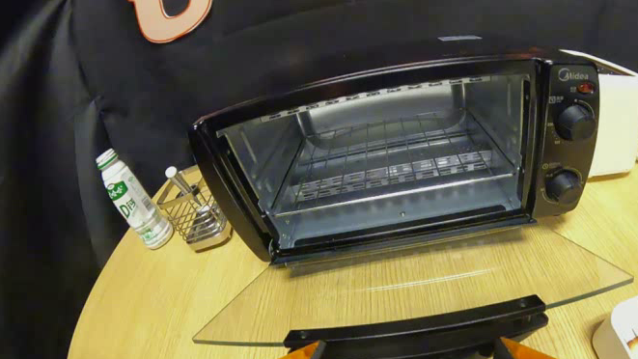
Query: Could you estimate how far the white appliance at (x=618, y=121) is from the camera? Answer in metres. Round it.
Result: The white appliance at (x=618, y=121) sits about 0.23 m away.
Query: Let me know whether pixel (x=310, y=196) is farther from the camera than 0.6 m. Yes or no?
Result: No
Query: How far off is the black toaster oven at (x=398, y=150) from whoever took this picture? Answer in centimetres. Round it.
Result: 39 cm from the camera.
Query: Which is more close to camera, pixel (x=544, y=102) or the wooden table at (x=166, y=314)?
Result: Pixel (x=544, y=102) is nearer.
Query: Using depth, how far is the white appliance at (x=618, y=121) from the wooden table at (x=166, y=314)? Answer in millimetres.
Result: They're about 574 mm apart.
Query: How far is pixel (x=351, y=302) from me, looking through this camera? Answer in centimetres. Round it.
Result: Maybe 25 cm.
